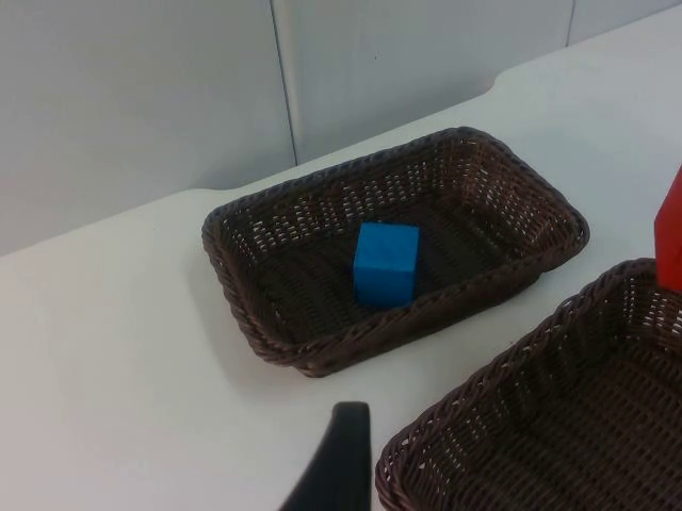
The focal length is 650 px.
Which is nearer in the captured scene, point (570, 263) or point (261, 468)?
point (261, 468)

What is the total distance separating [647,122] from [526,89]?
144 millimetres

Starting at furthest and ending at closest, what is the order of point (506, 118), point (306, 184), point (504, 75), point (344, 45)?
point (504, 75) > point (506, 118) > point (344, 45) > point (306, 184)

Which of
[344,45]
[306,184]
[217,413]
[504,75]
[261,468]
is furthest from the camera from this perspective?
[504,75]

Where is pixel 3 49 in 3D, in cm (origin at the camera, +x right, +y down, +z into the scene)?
(-27.8, -17.8, 53.6)

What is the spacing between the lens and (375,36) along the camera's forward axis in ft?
2.32

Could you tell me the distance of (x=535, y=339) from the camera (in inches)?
18.41

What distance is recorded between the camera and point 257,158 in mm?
731

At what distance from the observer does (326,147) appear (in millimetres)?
771

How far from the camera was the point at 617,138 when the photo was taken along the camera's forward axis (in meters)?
0.72

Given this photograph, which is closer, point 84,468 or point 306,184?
point 84,468

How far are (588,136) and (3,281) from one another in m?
0.62

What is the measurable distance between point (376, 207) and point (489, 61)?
1.014ft

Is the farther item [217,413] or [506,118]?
[506,118]

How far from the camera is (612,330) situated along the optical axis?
51.3cm

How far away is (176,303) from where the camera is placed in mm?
595

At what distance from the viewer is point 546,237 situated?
56.4 centimetres

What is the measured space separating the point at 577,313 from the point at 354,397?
179 mm

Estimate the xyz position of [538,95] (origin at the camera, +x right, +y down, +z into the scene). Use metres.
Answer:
(0.233, -0.208, 0.794)

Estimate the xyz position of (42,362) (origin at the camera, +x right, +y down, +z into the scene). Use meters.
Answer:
(-0.257, 0.080, 0.558)

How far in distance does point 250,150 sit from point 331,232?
165 millimetres

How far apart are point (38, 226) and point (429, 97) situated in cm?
46.5

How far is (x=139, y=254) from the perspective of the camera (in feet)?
2.11
